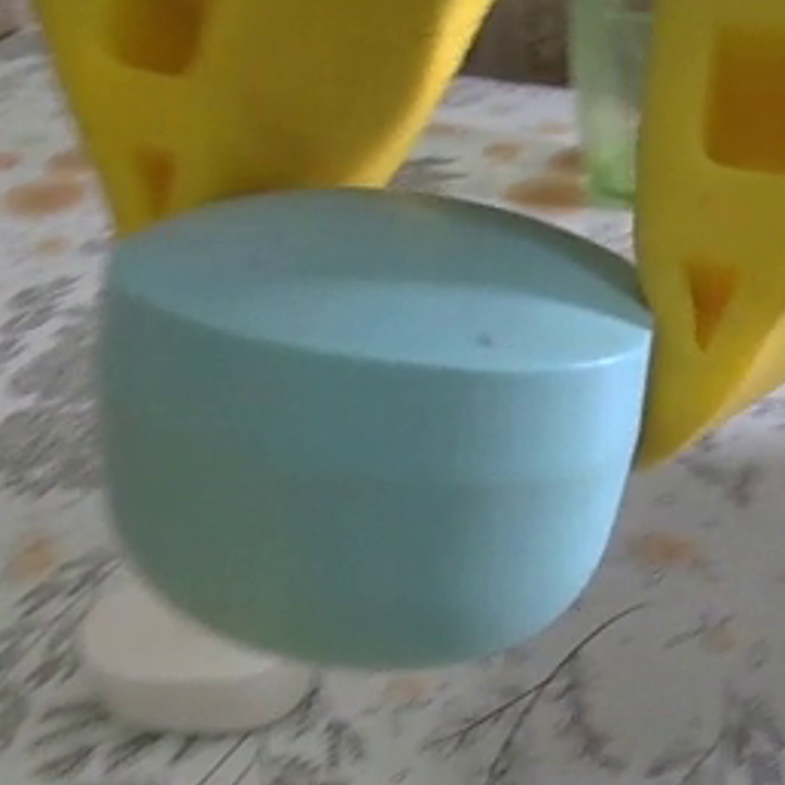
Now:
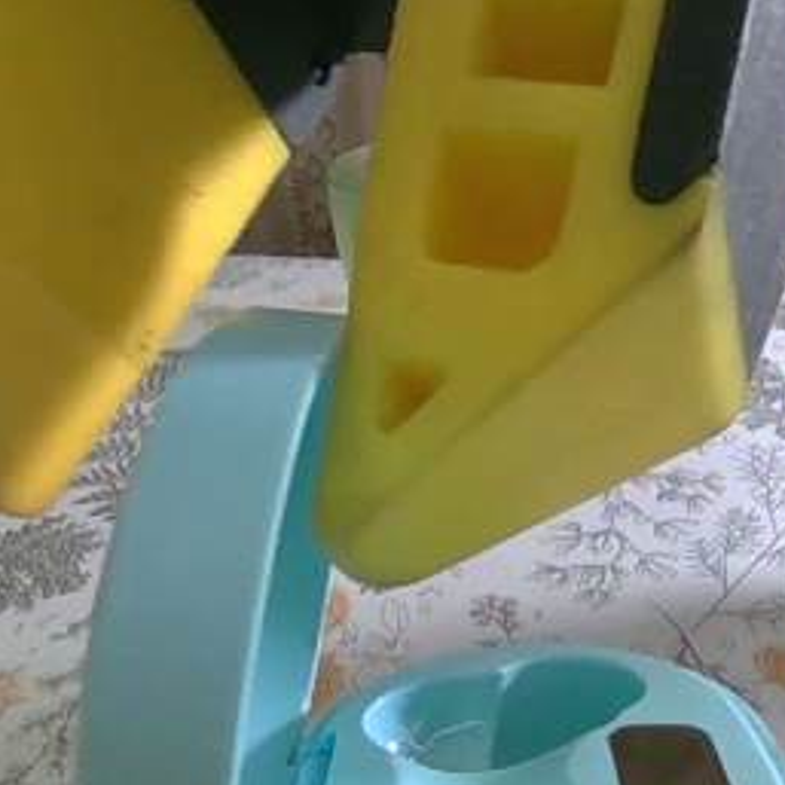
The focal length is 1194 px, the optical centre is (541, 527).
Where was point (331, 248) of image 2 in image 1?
[557, 76]
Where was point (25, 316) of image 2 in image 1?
moved
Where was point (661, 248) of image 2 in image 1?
moved
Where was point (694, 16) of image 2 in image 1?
moved
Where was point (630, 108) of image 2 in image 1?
moved
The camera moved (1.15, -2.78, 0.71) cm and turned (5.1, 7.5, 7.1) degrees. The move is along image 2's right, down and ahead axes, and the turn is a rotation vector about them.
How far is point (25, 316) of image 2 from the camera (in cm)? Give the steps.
In image 1: it moved, so can't triangulate
Depth by eye: about 10.5 cm
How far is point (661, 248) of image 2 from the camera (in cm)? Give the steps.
In image 1: it moved, so can't triangulate
Depth by eye: about 8.0 cm
